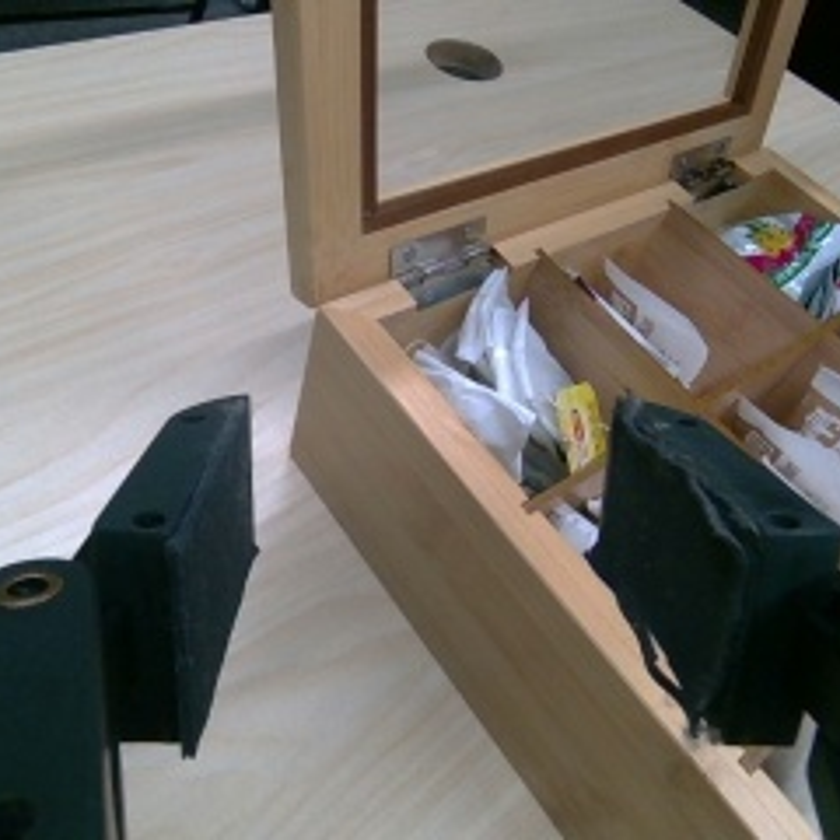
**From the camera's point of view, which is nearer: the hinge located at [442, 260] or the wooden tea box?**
The hinge

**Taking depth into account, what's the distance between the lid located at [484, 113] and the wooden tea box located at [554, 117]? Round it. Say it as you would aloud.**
Four centimetres

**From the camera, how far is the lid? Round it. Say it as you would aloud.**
Forty-four centimetres

